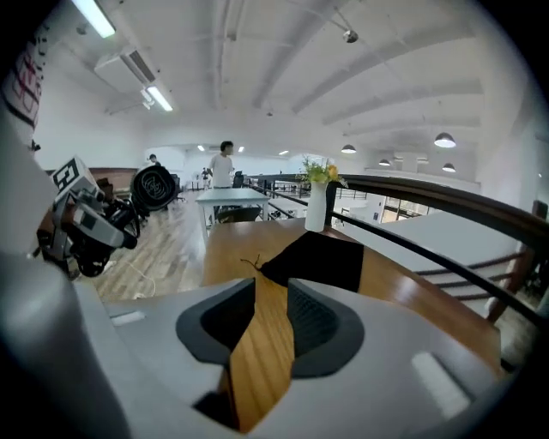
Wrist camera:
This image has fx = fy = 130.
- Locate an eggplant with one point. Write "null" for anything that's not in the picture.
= null
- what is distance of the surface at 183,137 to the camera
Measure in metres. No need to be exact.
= 3.7
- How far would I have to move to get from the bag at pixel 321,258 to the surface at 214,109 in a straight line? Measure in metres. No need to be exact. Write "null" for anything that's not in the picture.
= 5.4
